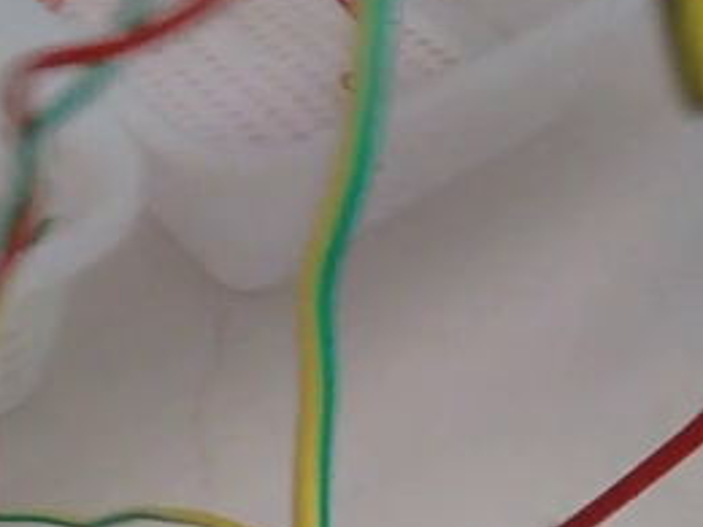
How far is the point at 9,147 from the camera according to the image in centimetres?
33.4

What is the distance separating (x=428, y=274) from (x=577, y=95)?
137 millimetres

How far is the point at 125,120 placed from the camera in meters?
0.32

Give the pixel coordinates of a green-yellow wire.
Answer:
[320,314]

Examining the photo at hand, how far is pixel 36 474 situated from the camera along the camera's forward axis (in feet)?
1.14

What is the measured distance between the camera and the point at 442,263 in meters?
0.43

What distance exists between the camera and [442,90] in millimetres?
342

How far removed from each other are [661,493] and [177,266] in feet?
0.65

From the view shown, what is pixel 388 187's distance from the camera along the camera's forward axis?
0.41 meters

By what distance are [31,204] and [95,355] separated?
7.5 centimetres

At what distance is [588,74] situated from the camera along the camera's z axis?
1.733 feet

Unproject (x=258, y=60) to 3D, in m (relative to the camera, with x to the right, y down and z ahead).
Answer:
(-0.044, -0.095, 0.500)

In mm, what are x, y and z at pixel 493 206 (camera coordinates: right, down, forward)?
(60, -24, 458)

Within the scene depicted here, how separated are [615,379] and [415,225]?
4.07 inches

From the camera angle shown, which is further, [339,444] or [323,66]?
[323,66]

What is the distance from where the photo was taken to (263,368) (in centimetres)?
38.7

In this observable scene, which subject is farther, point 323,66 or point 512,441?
point 323,66
